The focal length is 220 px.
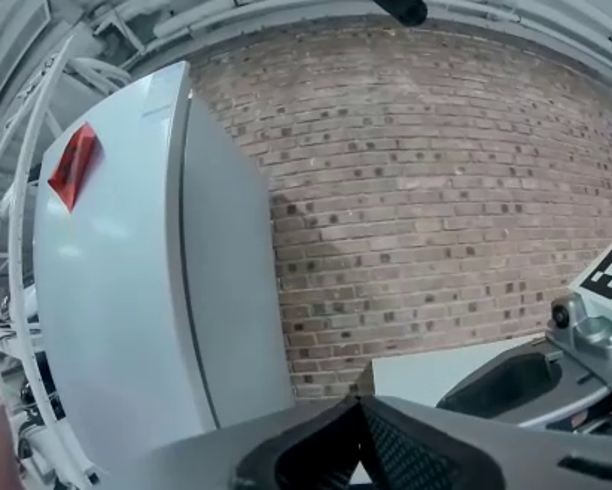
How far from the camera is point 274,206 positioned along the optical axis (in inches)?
37.70

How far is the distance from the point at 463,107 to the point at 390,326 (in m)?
1.072

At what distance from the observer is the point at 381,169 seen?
2.907ft

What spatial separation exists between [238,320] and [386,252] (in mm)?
595

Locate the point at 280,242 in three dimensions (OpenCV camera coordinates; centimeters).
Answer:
(-10.3, -1.3, 93.5)

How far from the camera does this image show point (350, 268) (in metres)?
0.866

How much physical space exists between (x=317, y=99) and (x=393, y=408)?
117.0cm

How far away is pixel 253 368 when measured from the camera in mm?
544

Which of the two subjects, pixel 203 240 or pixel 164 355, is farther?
pixel 203 240

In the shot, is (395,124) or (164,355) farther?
(395,124)

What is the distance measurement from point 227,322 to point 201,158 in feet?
1.131

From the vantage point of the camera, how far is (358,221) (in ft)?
2.890

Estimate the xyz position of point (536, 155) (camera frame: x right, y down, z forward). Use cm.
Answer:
(108.1, -51.4, 74.6)

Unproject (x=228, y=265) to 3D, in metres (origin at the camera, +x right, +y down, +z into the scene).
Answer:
(-0.181, 0.045, 0.528)

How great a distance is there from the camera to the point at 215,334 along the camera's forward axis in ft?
1.370

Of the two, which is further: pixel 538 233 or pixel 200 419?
pixel 538 233

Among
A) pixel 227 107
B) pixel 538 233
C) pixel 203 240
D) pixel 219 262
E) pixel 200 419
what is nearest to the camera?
pixel 200 419

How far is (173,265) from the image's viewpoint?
1.102 ft

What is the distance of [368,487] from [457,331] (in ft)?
2.957

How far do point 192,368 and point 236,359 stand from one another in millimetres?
161

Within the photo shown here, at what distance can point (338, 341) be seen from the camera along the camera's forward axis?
843 millimetres

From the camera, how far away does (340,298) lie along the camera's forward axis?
2.826 ft

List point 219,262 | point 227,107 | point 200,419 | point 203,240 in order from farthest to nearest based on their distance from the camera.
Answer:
point 227,107 → point 219,262 → point 203,240 → point 200,419
